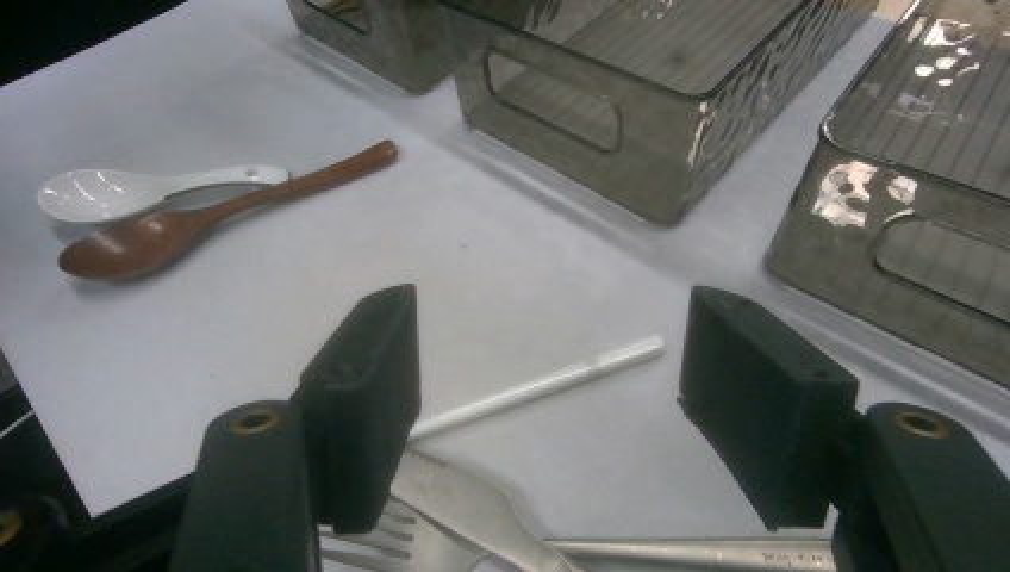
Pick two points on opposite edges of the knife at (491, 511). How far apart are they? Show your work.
Actual size ≈ 1.9 cm
Opposite edges: (476, 541), (503, 491)
Apparent size = √((503 - 476)² + (541 - 491)²) = 57 px
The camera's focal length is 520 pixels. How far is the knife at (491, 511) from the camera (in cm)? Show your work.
Depth = focal length × actual size / apparent size = 520 × 1.9 / 57 = 17.3 cm
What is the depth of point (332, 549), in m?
0.183
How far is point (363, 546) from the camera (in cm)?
18.4
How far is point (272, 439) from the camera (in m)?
0.064
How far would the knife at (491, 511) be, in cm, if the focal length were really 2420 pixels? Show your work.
Depth = focal length × actual size / apparent size = 2420 × 1.9 / 57 = 80.7 cm
